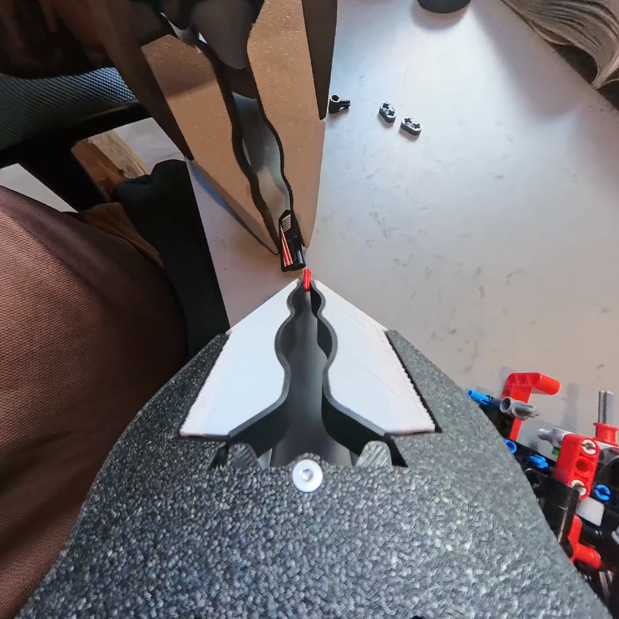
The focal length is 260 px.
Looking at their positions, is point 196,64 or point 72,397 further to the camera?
point 72,397

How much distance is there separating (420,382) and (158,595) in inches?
2.76

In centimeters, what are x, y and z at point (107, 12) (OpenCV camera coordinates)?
(-7.6, -11.2, 9.8)

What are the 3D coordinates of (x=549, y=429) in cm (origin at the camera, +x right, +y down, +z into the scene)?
(12.0, 6.0, 13.0)

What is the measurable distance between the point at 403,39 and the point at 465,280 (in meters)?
0.20

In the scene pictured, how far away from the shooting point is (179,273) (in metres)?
0.27

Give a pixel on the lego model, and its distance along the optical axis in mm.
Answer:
(575, 466), 103 mm

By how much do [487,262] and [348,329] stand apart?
11.2cm

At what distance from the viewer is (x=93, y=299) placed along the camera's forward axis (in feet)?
0.58

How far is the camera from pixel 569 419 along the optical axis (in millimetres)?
130

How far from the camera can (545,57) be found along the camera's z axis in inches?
7.33

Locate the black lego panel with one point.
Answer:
[289,246]

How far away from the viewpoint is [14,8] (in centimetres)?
16.3

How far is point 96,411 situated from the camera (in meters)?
0.16

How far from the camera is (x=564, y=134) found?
0.17m

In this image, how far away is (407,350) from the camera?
89 mm

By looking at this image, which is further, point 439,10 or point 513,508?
point 439,10

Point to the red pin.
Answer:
(306, 283)

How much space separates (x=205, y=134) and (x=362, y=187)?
3.92 inches
